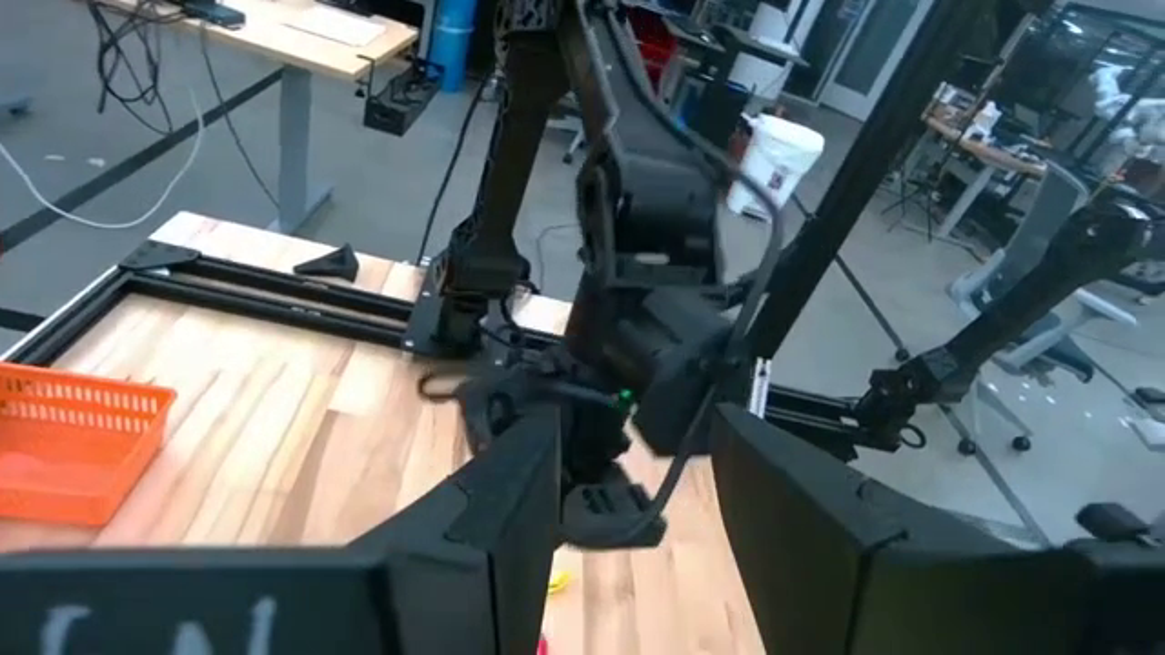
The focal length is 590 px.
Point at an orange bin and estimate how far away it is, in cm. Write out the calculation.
Position in the image: (82, 421)
Edges: (70, 522), (88, 376)
Apparent size = √((88 - 70)² + (522 - 376)²) = 147 px
Real size ≈ 12.1 cm
Distance = focal length × real size / apparent size = 590 × 12.1 / 147 = 48.6 cm
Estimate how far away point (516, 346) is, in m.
0.75
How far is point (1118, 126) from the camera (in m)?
4.04
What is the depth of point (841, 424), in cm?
85.0
